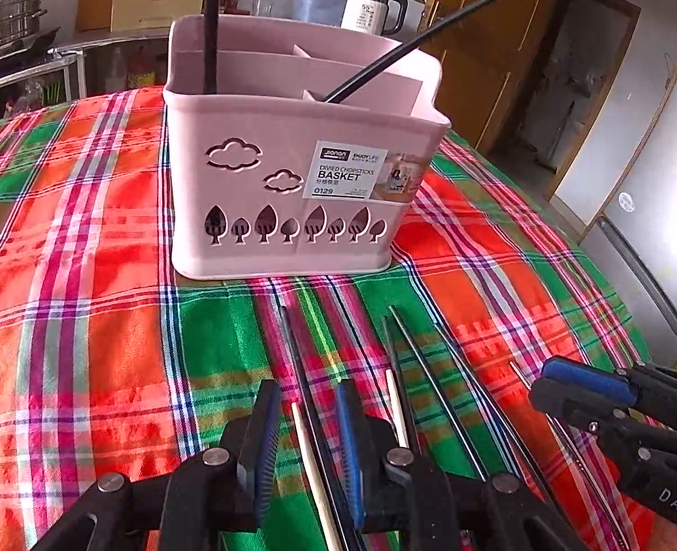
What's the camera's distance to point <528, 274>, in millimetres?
281
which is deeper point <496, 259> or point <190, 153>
point <496, 259>
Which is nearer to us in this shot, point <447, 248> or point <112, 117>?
point <447, 248>
